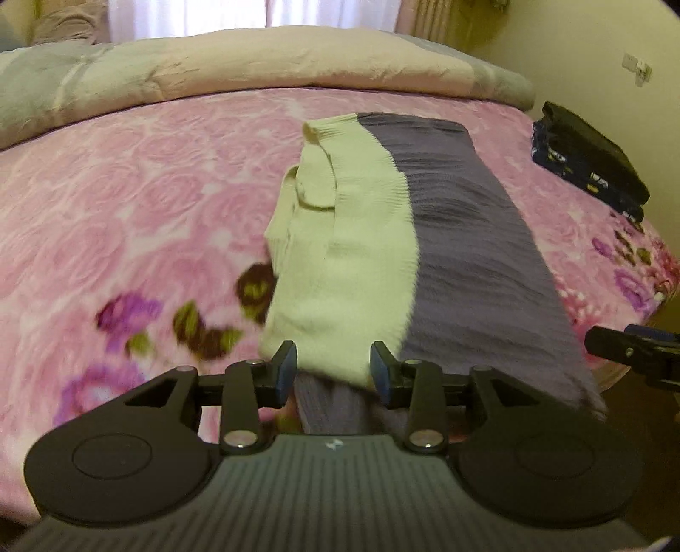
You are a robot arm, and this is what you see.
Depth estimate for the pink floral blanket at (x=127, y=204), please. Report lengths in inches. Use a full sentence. Looking through the camera, the pink floral blanket at (x=127, y=204) is about 11.7 inches away.
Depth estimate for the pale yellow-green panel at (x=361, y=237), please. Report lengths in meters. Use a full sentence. The z-distance from the camera to the pale yellow-green panel at (x=361, y=237) is 0.246 meters.
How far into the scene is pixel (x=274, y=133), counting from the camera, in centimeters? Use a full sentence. The camera is separated from pixel (x=274, y=133) by 44.8 centimeters.
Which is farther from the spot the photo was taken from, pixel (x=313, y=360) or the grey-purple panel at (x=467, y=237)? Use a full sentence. Of pixel (x=313, y=360) and the grey-purple panel at (x=467, y=237), the camera is farther from the grey-purple panel at (x=467, y=237).
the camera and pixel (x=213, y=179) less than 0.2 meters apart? No
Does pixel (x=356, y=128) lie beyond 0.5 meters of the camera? No
